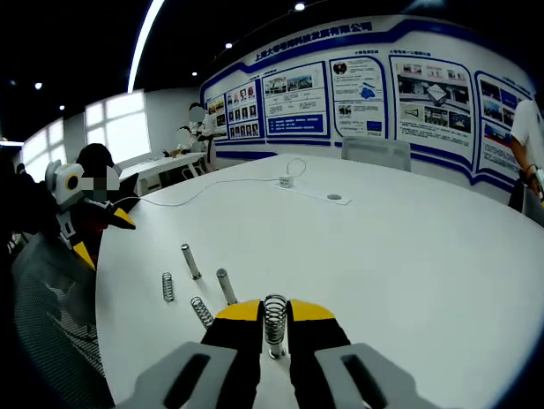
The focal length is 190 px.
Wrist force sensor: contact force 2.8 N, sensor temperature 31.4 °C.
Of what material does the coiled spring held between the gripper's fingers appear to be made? The spring appears to be made of metal.
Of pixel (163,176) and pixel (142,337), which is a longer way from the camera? Pixel (163,176)
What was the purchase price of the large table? The photo cannot show that.
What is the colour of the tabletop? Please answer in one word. White
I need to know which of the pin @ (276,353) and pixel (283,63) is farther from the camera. Pixel (283,63)
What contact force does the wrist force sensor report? The wrist force sensor reports a contact force of 2.8 N.
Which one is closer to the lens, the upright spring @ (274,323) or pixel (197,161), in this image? The upright spring @ (274,323)
